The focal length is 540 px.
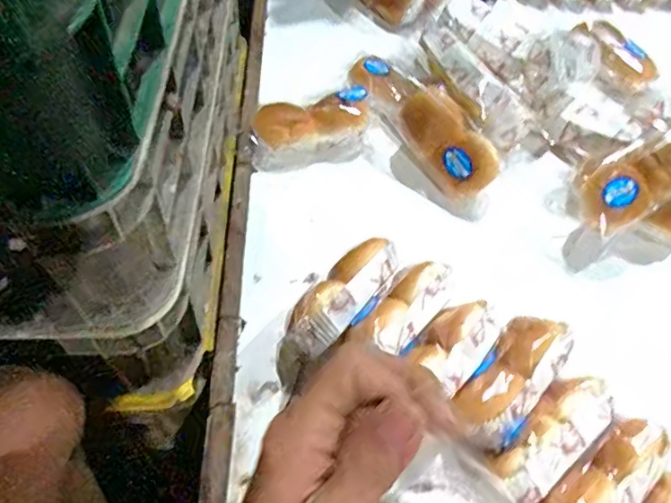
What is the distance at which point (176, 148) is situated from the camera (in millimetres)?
427

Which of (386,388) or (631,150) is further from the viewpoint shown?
(631,150)

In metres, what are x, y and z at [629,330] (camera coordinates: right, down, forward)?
(0.314, 0.084, 0.579)

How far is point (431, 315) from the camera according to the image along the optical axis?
0.503 meters

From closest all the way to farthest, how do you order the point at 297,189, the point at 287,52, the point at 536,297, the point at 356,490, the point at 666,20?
the point at 356,490, the point at 536,297, the point at 297,189, the point at 287,52, the point at 666,20

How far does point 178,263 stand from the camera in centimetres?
43.0

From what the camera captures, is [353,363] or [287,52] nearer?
[353,363]

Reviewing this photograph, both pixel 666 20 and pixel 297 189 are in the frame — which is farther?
pixel 666 20

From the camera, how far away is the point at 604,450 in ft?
1.437

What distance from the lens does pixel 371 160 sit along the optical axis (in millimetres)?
698

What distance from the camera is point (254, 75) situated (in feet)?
2.655

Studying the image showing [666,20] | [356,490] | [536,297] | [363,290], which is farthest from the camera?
[666,20]

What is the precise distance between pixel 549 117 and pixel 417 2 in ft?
0.989

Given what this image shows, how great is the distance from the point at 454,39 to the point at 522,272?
0.298m

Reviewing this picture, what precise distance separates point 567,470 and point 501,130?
0.413m

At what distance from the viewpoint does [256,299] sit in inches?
22.36

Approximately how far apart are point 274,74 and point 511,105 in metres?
0.353

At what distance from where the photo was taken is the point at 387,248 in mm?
525

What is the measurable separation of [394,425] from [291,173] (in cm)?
50.4

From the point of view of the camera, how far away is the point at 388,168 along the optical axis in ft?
2.289

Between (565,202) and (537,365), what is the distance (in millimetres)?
276

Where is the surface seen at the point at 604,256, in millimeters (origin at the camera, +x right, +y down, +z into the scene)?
(307, 6, 617)

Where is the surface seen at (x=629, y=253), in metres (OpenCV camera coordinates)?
(0.339, 0.002, 0.624)
